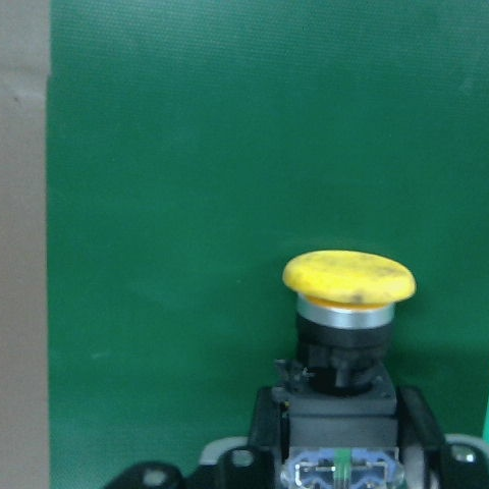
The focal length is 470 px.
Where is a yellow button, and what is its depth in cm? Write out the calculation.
Pixel: (329, 275)
Endpoints: (283, 278), (413, 278)
Apparent size = 413 - 283 = 130 px
Physical size: about 4.0 cm
Depth = focal length * physical size / apparent size = 470 * 4.0 / 130 = 14.5 cm
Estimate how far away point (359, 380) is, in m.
0.144
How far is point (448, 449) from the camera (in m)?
0.114
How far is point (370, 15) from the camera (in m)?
0.138
